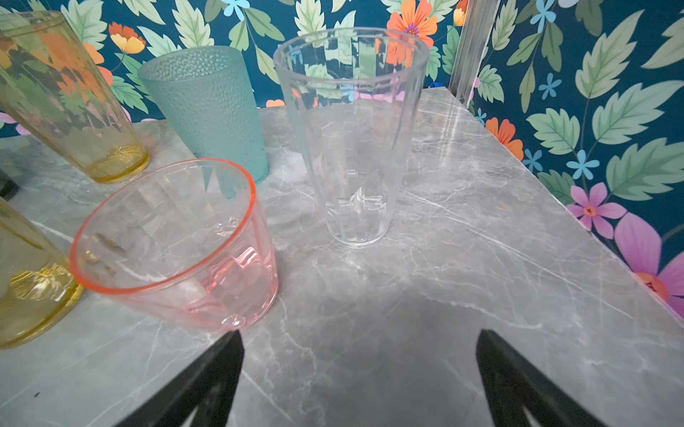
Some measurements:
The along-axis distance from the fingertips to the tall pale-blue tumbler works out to 13.8 cm.
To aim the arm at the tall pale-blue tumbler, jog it 11.7 cm left and 8.5 cm up.
